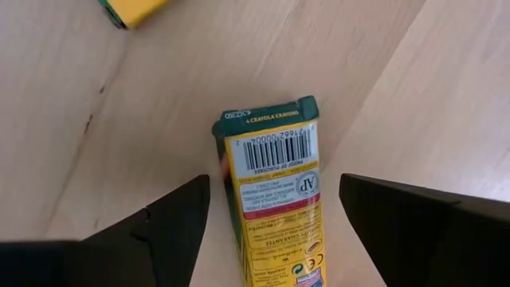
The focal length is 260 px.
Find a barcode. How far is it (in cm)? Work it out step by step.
Pixel: (269, 154)
Edge pixels: (245, 156), (310, 143)
Apparent size = √((310 − 245)² + (156 − 143)²) = 66 px
Physical size ≈ 2.5 cm
Depth = focal length × physical size ÷ apparent size = 260 × 2.5 ÷ 66 = 9.8 cm
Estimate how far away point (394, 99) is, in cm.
11.2
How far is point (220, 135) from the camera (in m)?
0.096
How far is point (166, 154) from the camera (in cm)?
9.8
